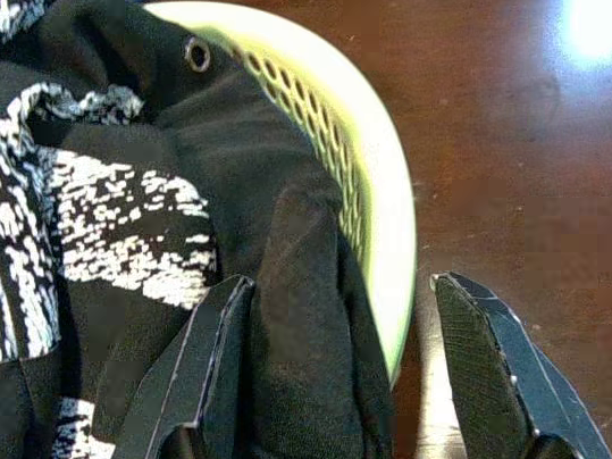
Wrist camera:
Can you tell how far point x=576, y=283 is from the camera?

roughly 8.6 in

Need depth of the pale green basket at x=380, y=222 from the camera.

roughly 5.8 in

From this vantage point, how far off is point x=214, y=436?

roughly 2.8 in

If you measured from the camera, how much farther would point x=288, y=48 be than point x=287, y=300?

roughly 4.9 in

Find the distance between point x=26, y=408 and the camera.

roughly 4.4 in

